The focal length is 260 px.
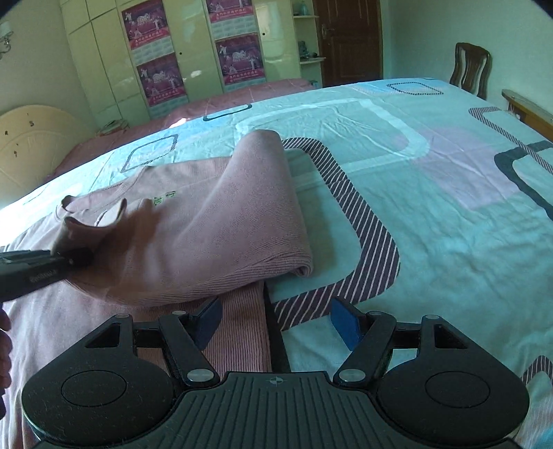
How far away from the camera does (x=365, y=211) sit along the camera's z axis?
0.718ft

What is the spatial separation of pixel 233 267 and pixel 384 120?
1.084 ft

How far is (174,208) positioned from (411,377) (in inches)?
10.21

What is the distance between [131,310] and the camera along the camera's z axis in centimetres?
16.0

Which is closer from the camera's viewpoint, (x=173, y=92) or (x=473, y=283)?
(x=473, y=283)

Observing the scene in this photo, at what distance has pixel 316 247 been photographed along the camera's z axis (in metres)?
0.20

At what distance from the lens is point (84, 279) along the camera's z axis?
18.6 cm

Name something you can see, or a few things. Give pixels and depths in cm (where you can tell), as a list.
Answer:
- patterned bedsheet (432, 180): 23.3 cm
- chair (470, 69)

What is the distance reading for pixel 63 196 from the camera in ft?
1.26

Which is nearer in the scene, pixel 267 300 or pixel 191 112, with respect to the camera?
pixel 267 300

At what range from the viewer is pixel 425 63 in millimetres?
1857

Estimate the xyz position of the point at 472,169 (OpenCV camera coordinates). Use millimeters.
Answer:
(232, -83, 234)

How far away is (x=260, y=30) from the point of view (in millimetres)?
1741

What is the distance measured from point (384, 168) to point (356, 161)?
33 millimetres

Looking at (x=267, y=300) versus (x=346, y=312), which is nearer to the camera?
(x=346, y=312)

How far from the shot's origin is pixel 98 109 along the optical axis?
186.0cm

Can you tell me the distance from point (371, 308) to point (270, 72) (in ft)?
8.16

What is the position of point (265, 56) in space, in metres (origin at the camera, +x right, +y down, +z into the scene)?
(-0.107, -1.674, 1.933)
